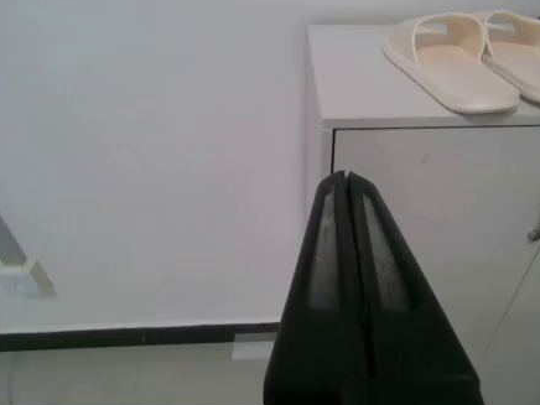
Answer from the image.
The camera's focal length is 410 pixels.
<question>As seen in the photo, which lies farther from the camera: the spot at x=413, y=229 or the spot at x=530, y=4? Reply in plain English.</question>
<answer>Between the spot at x=530, y=4 and the spot at x=413, y=229, the one that lies farther from the camera is the spot at x=530, y=4.</answer>
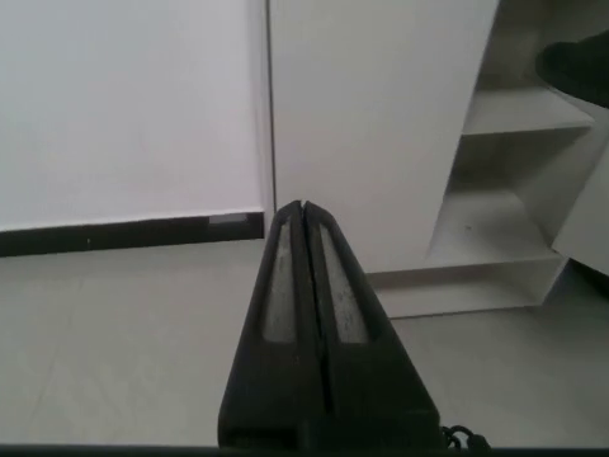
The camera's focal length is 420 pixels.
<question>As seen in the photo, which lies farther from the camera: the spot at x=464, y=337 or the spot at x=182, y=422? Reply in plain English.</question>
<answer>Between the spot at x=182, y=422 and the spot at x=464, y=337, the one that lies farther from the camera is the spot at x=464, y=337.</answer>
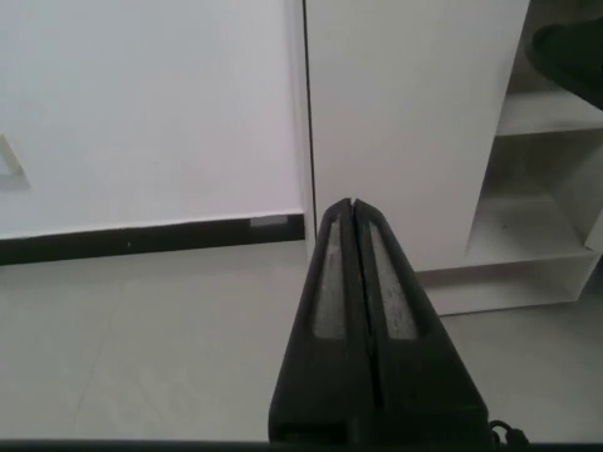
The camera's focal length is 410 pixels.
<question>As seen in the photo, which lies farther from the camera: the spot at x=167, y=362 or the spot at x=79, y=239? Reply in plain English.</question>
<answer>Between the spot at x=79, y=239 and the spot at x=167, y=362, the one that lies farther from the camera is the spot at x=79, y=239.</answer>
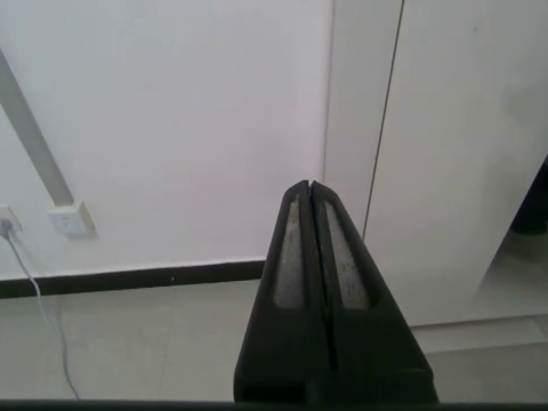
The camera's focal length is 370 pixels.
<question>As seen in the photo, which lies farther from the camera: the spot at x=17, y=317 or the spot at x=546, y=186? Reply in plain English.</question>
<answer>Between the spot at x=546, y=186 and the spot at x=17, y=317, the one that lies farther from the camera is the spot at x=17, y=317.</answer>
